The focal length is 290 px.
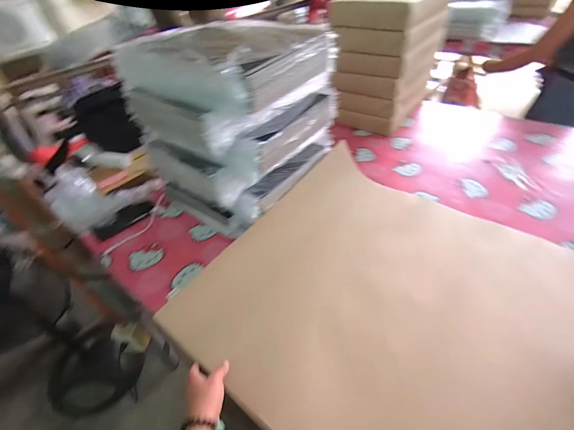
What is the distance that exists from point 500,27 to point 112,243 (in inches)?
90.10

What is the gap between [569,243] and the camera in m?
0.62

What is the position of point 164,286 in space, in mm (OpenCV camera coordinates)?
(-272, 160, 647)

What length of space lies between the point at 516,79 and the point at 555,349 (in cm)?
159.8

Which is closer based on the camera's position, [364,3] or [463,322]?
[463,322]

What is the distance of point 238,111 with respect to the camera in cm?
52.7

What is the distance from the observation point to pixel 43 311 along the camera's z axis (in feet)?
3.74

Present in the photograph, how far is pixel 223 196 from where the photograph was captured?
60.9 cm

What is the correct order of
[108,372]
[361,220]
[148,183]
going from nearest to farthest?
[361,220] < [148,183] < [108,372]

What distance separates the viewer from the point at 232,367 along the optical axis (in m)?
0.52

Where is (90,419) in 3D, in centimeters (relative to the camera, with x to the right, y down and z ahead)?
(-81.0, 84.4, 119.4)

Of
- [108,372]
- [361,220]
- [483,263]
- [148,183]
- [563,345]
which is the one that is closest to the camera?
[563,345]

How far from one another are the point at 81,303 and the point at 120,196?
0.98m

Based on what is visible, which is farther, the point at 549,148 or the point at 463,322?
the point at 549,148

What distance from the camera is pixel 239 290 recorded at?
0.61 metres

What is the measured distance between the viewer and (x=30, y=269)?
1.06 m

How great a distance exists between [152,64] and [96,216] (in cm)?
43.9

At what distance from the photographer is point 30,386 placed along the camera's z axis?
1.31 m

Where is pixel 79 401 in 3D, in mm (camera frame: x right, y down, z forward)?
(-853, 766, 1190)

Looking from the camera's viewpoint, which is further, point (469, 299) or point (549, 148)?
point (549, 148)

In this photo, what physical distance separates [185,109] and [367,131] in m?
0.64

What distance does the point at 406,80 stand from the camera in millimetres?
907

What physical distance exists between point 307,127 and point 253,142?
0.16 m
